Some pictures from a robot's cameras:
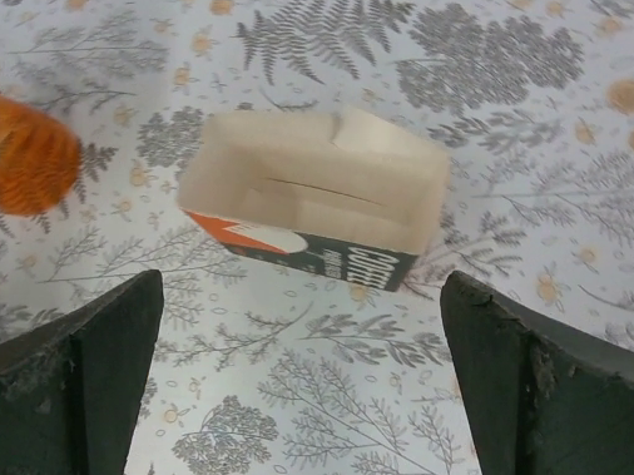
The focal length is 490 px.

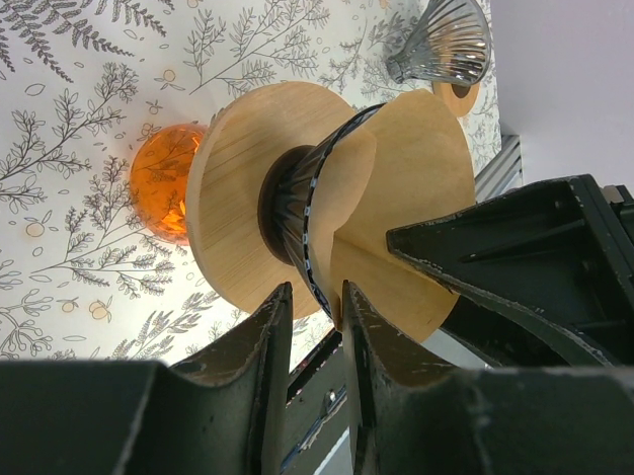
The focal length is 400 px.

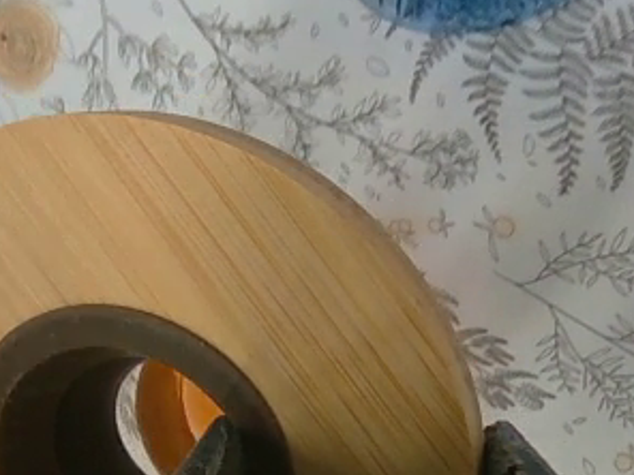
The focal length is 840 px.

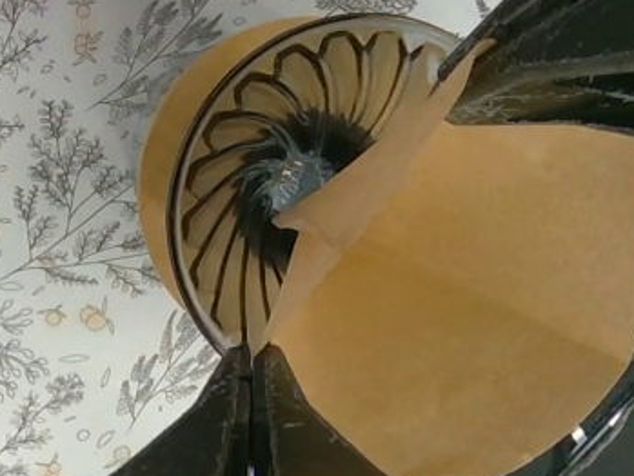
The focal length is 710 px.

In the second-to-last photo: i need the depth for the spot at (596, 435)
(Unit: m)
Judging by eye, the spot at (596, 435) is 0.327 m from the camera.
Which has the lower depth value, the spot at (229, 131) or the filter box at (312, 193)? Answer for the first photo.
Measured from the camera, the closer of the spot at (229, 131) and the filter box at (312, 193) is the spot at (229, 131).
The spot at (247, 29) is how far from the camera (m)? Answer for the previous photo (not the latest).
The camera's distance to the spot at (247, 29) comes out to 0.368 m.
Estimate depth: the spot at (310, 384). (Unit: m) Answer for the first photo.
The spot at (310, 384) appears at a camera distance of 0.359 m.
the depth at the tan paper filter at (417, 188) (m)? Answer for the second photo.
The camera depth at the tan paper filter at (417, 188) is 0.192 m.
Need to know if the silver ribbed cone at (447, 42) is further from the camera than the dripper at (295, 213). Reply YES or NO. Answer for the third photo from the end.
YES
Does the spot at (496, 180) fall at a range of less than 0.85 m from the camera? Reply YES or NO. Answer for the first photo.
YES
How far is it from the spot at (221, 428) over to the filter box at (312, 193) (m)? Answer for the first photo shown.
The direct distance between the spot at (221, 428) and the filter box at (312, 193) works out to 0.184 m.
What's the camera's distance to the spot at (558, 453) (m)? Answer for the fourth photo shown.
The image puts the spot at (558, 453) at a depth of 0.433 m.
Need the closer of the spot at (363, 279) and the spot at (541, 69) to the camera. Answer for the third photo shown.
Between the spot at (363, 279) and the spot at (541, 69), the one closer to the camera is the spot at (363, 279).
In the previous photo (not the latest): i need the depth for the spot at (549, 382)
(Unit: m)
The distance from the camera to the spot at (549, 382) is 0.332 m.
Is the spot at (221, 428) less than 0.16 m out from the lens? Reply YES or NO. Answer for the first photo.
NO
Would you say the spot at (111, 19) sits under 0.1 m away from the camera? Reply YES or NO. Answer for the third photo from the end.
NO
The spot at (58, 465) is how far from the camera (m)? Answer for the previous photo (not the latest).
The camera depth at the spot at (58, 465) is 0.156 m.
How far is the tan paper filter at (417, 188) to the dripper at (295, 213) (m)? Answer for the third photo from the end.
The 3D distance between the tan paper filter at (417, 188) and the dripper at (295, 213) comes to 0.070 m.
